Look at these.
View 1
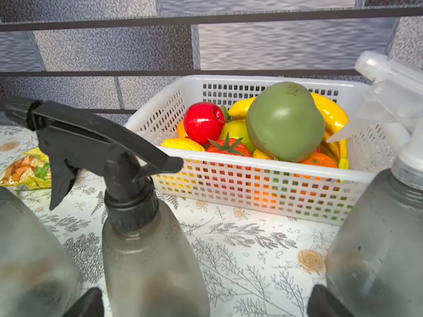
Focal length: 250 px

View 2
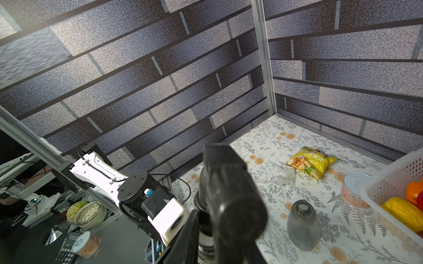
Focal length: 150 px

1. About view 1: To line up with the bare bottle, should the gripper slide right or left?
left
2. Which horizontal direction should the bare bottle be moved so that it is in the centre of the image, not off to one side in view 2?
left
